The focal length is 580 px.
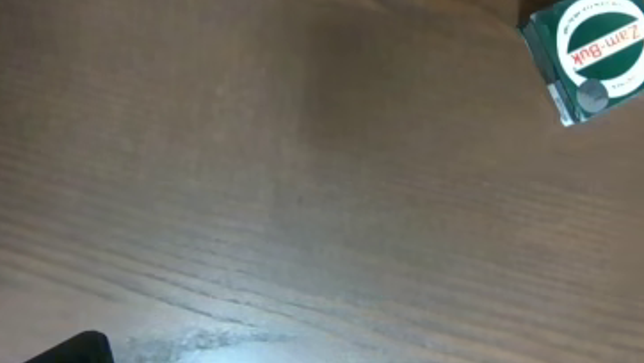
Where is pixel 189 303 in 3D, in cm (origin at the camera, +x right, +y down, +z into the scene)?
(-6.7, 6.3, 31.0)

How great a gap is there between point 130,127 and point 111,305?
9.2 cm

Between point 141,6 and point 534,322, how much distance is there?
272 mm

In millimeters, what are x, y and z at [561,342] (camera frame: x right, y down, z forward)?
(132, 89, 308)

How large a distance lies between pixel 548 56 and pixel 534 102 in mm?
30

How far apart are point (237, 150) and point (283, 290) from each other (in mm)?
78

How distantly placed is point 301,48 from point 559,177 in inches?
6.26

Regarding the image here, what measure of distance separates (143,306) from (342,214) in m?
0.11

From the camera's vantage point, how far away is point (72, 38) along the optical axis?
0.31 m

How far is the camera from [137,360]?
30.9 cm

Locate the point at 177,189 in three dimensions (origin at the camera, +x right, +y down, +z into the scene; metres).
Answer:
(-0.074, 0.004, 0.311)

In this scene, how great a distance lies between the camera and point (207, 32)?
0.31m

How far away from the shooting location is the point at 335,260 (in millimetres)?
310

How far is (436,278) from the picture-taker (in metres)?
0.31

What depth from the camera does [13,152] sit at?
1.025 feet

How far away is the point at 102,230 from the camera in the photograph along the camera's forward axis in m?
0.31

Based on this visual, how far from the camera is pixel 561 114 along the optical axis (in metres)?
0.31

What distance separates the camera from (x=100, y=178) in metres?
0.31
